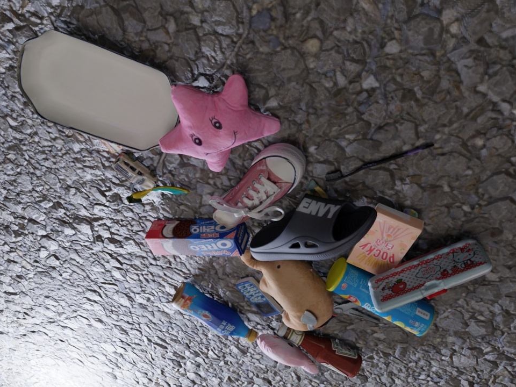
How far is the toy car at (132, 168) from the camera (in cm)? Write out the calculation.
Opposite edges: (117, 157), (155, 186)
Real span parallel to the image plane ≈ 9.2 cm
Span in pixels = sqrt((155 - 117)^2 + (186 - 157)^2) = 48 px
Focal length ≈ 490 px
Distance from the camera = focal length * real span / span in pixels = 490 * 9.2 / 48 = 93.9 cm
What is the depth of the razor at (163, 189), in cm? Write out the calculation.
Opposite edges: (127, 201), (187, 189)
Real span parallel to the image plane ≈ 12.1 cm
Span in pixels = sqrt((187 - 127)^2 + (201 - 189)^2) = 61 px
Distance from the camera = focal length * real span / span in pixels = 490 * 12.1 / 61 = 97.2 cm
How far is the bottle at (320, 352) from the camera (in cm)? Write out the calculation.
Opposite edges: (278, 327), (360, 368)
Real span parallel to the image plane ≈ 21.4 cm
Span in pixels = sqrt((360 - 278)^2 + (368 - 327)^2) = 92 px
Distance from the camera = focal length * real span / span in pixels = 490 * 21.4 / 92 = 114.0 cm
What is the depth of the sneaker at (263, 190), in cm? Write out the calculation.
Opposite edges: (221, 224), (301, 150)
Real span parallel to the image plane ≈ 19.2 cm
Span in pixels = sqrt((301 - 221)^2 + (224 - 150)^2) = 109 px
Distance from the camera = focal length * real span / span in pixels = 490 * 19.2 / 109 = 86.3 cm
